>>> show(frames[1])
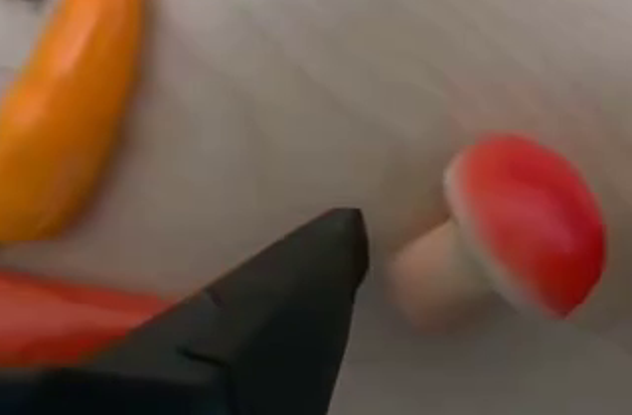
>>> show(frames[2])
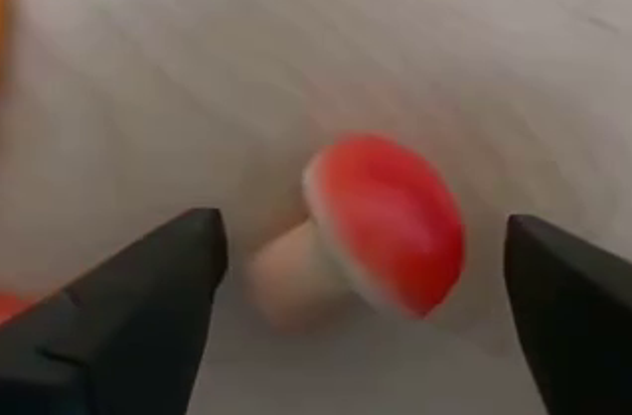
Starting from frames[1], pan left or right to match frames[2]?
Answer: right
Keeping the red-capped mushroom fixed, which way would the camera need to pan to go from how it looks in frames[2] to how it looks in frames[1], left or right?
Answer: left
